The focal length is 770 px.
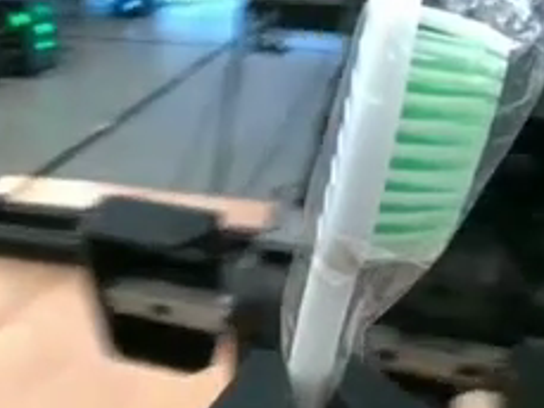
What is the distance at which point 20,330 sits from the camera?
1.694 ft

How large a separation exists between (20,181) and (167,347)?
575 millimetres

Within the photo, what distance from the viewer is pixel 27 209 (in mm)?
670

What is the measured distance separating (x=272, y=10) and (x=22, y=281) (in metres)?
0.722

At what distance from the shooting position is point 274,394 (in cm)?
8.9

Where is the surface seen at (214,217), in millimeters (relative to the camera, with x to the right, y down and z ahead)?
(-15, 3, 193)

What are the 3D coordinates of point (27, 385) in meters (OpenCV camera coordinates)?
(-0.150, 0.111, 0.458)

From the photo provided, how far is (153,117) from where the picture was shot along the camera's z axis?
395.0 centimetres

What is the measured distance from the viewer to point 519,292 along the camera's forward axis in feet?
0.603

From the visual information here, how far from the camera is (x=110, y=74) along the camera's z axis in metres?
4.821

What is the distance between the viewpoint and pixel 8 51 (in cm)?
463.1

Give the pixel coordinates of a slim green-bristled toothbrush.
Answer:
(400, 122)

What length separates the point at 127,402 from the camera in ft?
1.467
